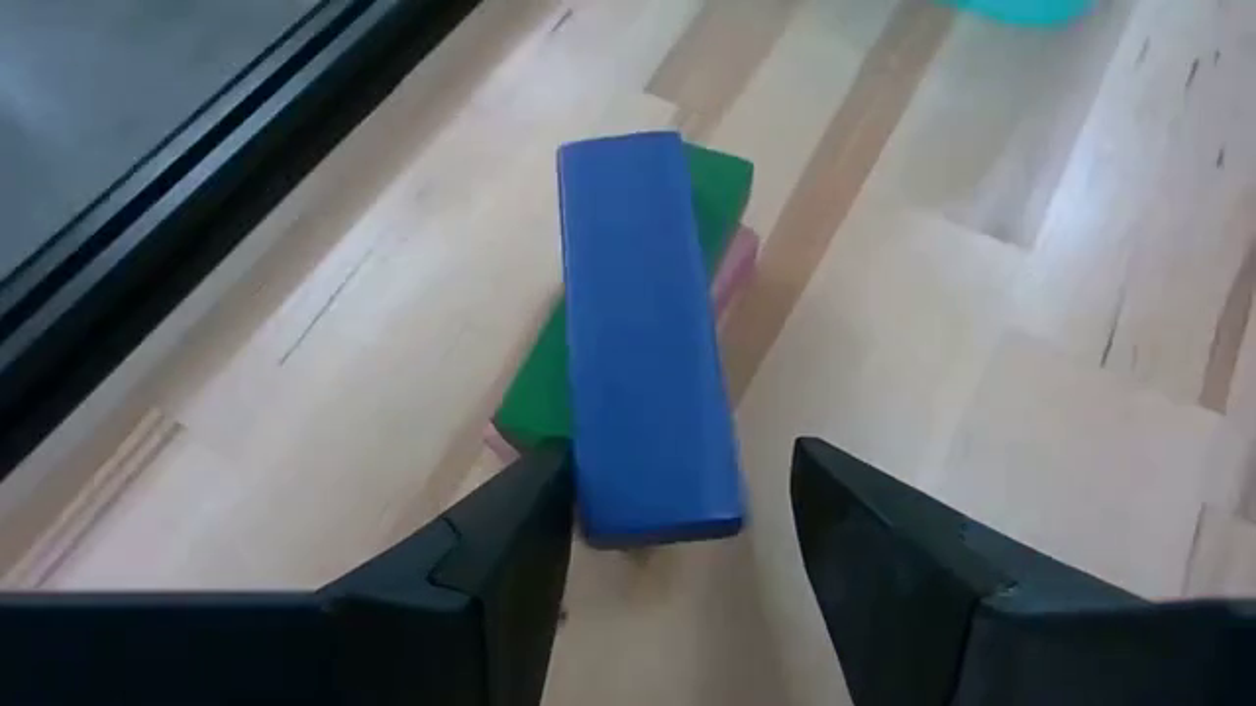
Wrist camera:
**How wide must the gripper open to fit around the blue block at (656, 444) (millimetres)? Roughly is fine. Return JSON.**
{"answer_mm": 22}

